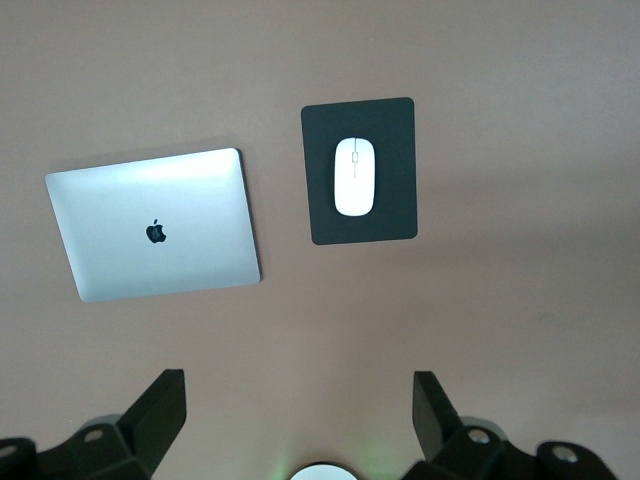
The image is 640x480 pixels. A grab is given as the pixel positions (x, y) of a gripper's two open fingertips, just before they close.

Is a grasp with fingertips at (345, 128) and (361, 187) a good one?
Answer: No

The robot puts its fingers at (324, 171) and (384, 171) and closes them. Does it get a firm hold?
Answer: Yes

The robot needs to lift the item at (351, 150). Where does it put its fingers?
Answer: [[328, 176], [379, 177]]

